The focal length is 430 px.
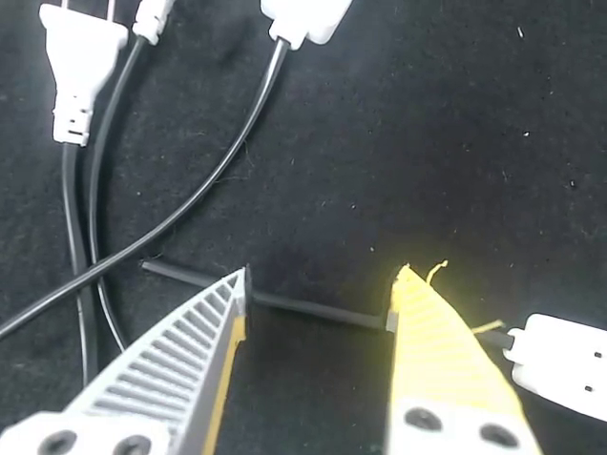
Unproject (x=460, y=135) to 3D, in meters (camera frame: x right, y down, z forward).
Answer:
(0.061, -0.036, 0.170)

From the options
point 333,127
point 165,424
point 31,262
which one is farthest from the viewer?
point 333,127

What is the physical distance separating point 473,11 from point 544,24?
0.107 feet

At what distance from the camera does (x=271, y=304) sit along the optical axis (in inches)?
5.89

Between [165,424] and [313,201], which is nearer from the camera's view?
[165,424]

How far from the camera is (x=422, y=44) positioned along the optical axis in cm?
17.0

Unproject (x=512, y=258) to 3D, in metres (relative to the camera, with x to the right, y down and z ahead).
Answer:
(0.080, 0.012, 0.171)

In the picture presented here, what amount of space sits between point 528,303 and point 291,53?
0.130m

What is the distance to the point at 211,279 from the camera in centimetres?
14.5

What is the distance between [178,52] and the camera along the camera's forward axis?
0.148m

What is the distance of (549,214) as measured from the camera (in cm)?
17.6

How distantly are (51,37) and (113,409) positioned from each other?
111mm

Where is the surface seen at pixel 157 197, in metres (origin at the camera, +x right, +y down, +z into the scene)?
(-0.049, -0.010, 0.144)

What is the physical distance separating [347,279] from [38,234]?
0.337ft

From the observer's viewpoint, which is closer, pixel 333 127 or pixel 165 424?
pixel 165 424

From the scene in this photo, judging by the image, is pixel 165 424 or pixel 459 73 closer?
pixel 165 424

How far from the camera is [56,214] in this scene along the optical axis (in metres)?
0.136

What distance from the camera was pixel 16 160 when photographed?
13.5 centimetres

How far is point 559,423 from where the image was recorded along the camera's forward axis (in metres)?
0.170

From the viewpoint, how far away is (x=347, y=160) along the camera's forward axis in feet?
0.524

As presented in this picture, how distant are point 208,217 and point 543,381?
12.9 centimetres

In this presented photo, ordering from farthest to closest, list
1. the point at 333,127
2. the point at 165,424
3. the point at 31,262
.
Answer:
the point at 333,127 > the point at 31,262 > the point at 165,424
